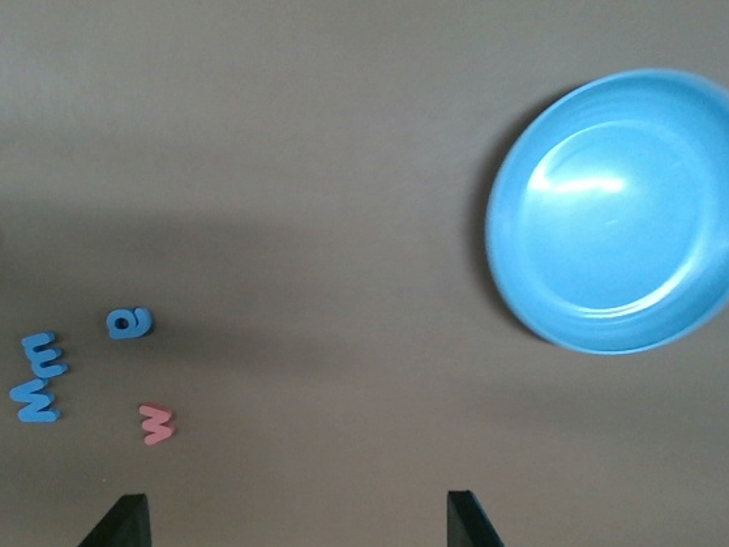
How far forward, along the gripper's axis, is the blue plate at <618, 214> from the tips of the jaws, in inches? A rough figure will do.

Approximately 9 in

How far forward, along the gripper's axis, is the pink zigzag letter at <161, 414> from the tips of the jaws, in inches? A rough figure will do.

Approximately 10 in

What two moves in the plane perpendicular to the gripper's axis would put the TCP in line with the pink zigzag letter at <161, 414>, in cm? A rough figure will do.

13 cm to the left / 5 cm down

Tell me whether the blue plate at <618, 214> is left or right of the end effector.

Right

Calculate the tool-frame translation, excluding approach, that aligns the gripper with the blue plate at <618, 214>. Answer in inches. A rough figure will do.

9 in to the right / 4 in up

